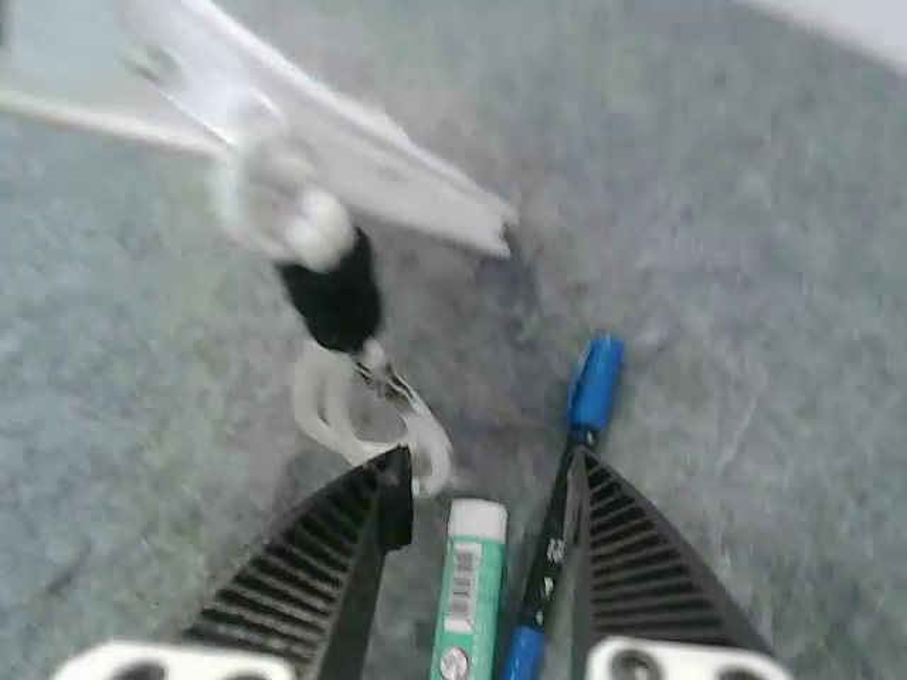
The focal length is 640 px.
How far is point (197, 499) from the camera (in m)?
0.24
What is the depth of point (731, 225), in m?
0.29
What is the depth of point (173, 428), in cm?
25.2
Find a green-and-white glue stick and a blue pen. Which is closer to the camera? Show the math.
Green-and-white glue stick: at (475, 581), depth ≈ 20.8 cm
Blue pen: at (595, 386), depth ≈ 24.4 cm
Depths: 20.8 < 24.4
Answer: green-and-white glue stick
